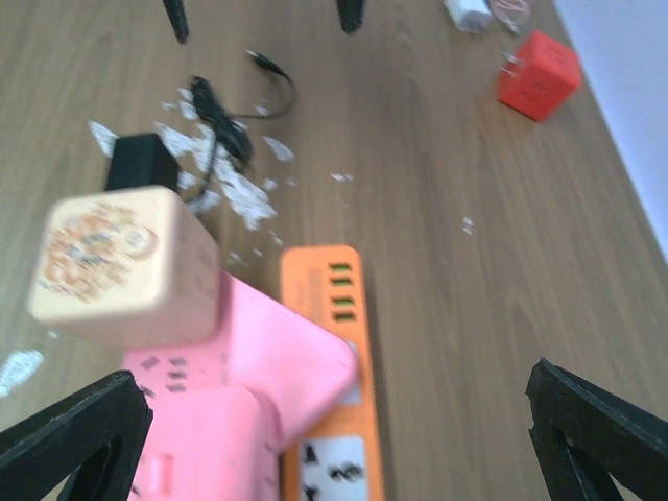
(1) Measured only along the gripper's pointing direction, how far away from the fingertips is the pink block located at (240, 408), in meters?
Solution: About 0.052 meters along the axis.
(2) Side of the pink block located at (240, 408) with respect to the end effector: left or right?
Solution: Pretty sure it's left.
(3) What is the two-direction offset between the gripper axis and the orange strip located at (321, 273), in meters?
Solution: The gripper should go 0.009 meters left and 0.051 meters down.
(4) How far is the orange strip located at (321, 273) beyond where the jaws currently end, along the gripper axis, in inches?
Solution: About 5.8 inches.
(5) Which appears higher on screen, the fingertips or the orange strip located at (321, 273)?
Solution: The orange strip located at (321, 273) is higher in the picture.
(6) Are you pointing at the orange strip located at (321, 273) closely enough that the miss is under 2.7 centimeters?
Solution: no
